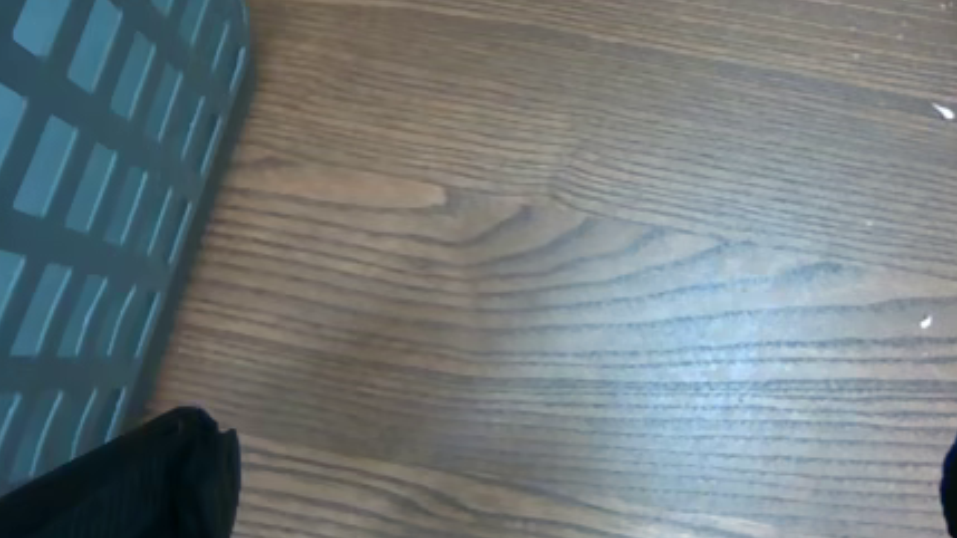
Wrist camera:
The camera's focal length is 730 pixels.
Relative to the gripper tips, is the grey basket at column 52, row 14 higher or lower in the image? Higher.
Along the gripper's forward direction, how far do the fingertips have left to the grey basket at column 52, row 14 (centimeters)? 10.9 centimeters.
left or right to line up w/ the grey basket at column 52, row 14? Left.
